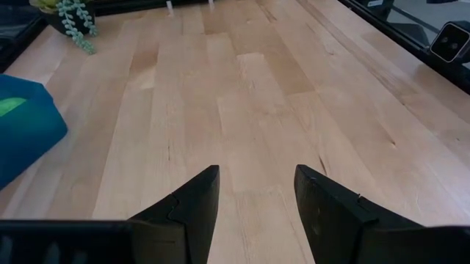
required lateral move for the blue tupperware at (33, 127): Left.
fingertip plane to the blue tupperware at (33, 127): 15.9 centimetres.
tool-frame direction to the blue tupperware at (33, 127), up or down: Down.
